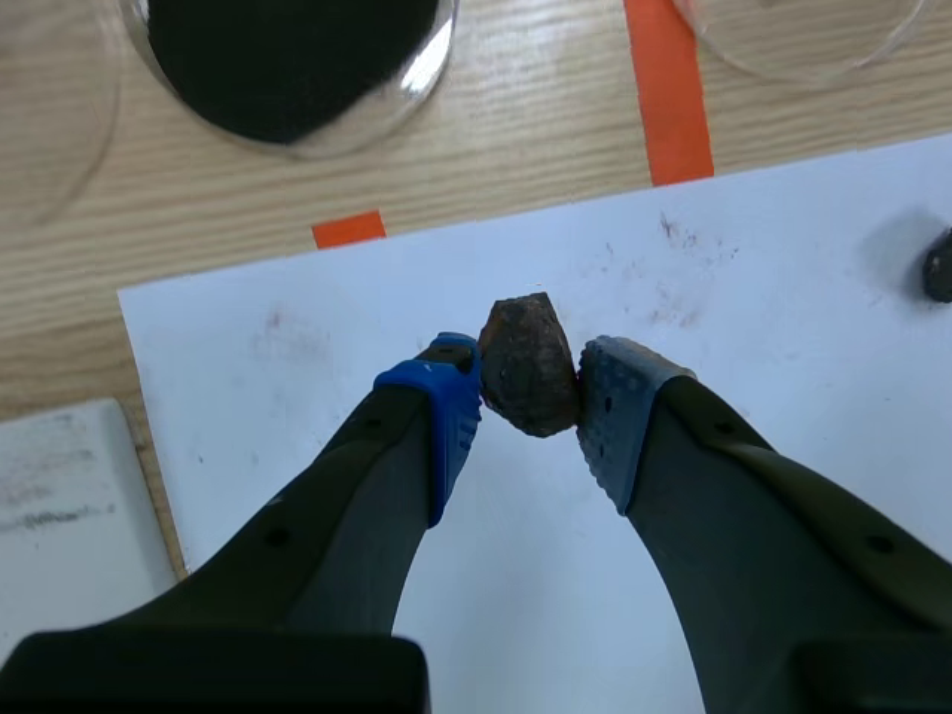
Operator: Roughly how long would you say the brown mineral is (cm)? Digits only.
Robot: 3.3
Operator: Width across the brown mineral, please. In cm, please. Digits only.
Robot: 2.2
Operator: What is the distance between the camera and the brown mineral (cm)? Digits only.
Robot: 13.4
